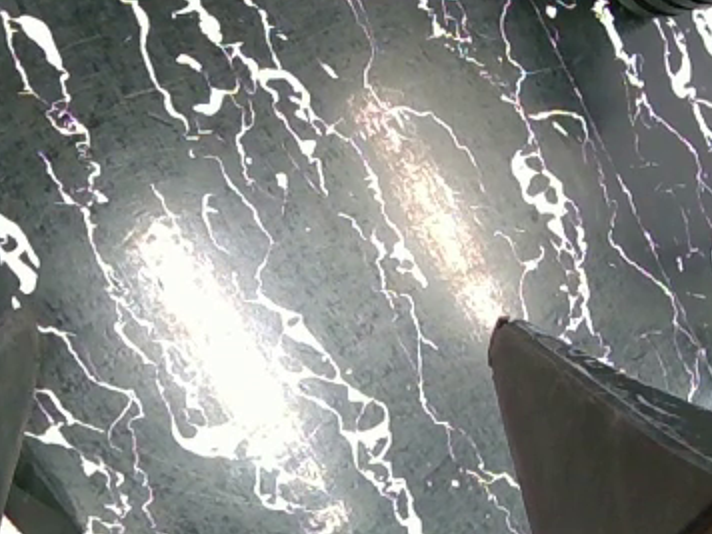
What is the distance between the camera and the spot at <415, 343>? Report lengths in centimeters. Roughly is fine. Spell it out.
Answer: Thirty-nine centimetres.
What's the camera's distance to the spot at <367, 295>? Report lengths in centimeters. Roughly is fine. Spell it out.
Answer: Thirty-eight centimetres.
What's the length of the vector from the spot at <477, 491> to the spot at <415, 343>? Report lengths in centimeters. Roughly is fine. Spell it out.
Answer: Eight centimetres.
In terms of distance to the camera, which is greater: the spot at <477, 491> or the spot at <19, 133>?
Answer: The spot at <477, 491>.
